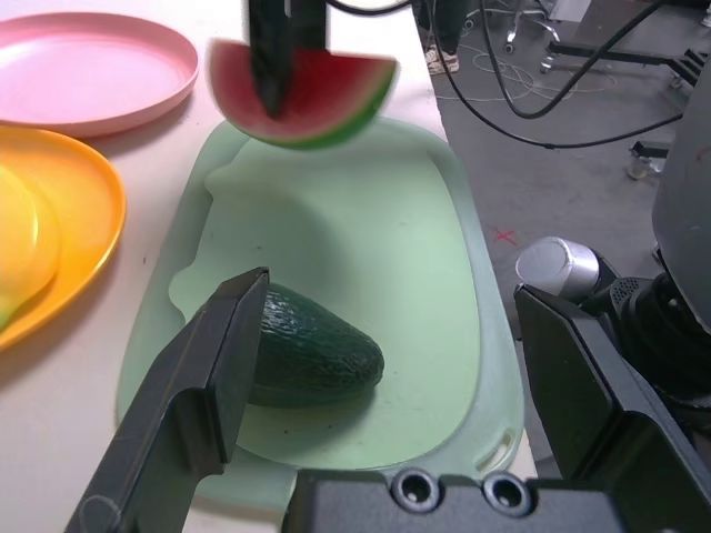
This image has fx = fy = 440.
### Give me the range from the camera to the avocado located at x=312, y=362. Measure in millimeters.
186 mm

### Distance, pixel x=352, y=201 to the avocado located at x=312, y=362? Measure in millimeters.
168 mm

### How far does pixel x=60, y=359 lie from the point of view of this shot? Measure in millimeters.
225 mm

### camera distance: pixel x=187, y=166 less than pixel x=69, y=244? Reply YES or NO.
NO

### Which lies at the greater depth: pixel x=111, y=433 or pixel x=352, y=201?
pixel x=352, y=201

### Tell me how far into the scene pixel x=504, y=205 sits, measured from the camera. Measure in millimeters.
1714 mm

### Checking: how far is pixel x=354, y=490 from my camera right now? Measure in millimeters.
59 mm

